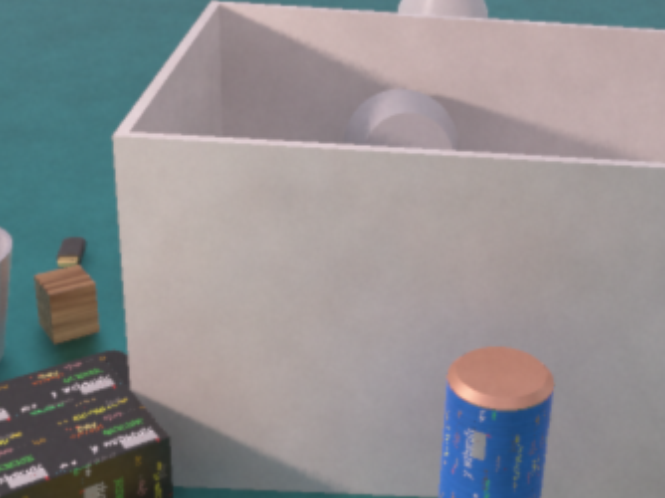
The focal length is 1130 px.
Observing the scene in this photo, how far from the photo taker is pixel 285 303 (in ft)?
2.05

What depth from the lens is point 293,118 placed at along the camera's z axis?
0.85 metres

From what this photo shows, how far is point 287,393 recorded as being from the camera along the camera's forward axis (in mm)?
651

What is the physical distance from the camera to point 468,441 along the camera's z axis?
54.8 cm

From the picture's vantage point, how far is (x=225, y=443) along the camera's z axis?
2.199 ft

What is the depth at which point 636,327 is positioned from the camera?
61.1 cm

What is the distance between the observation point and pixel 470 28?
2.626 ft

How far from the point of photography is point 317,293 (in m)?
0.62

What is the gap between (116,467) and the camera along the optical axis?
1.995ft
